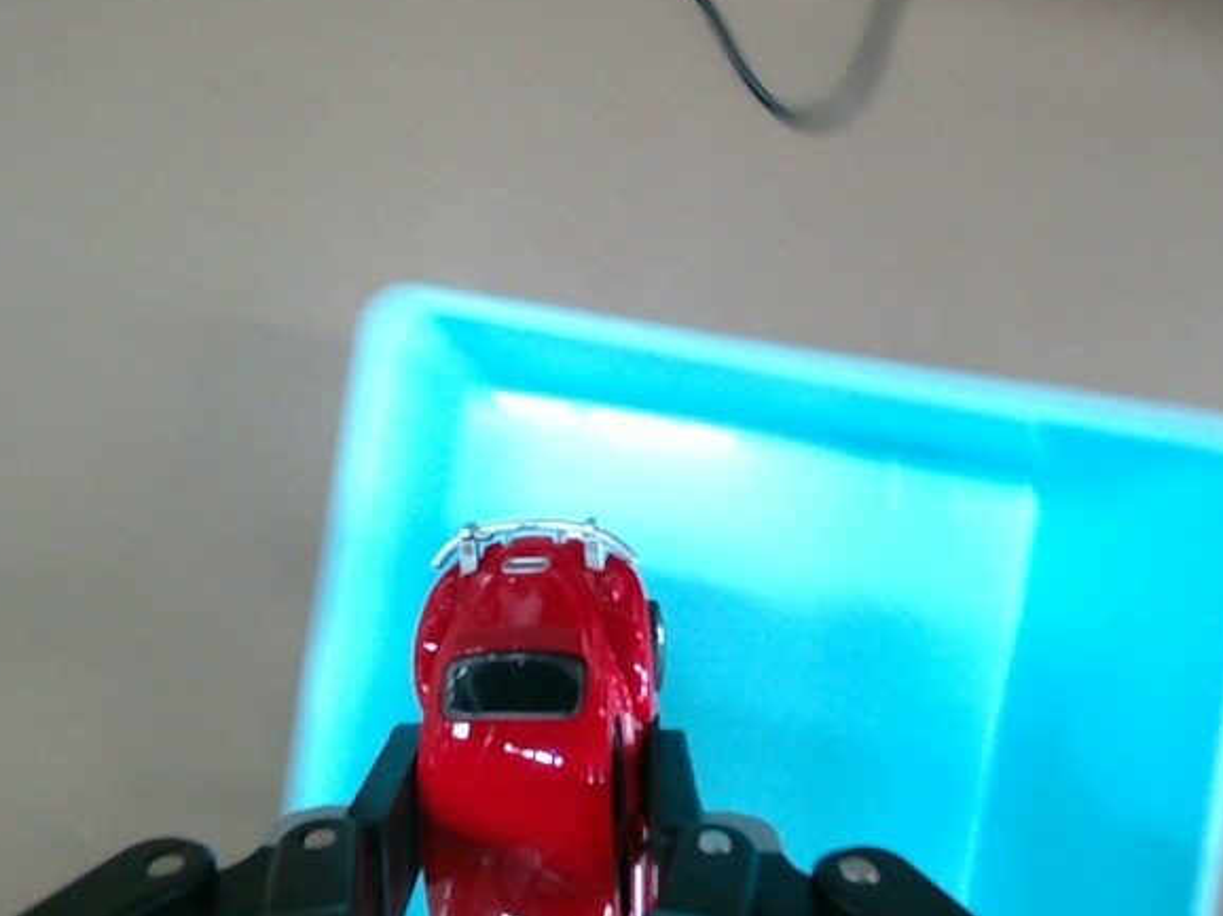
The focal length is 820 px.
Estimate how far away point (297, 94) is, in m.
0.310
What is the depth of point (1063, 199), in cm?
30.8
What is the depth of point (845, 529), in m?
0.306
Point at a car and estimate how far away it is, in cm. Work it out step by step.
Position in the image: (538, 646)
Endpoints: (420, 752), (642, 752)
Apparent size = 642 - 420 = 222 px
Actual size ≈ 3.6 cm
Distance from the camera = focal length × actual size / apparent size = 820 × 3.6 / 222 = 13.3 cm
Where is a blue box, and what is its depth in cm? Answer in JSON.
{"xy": [965, 601], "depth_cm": 30.6}
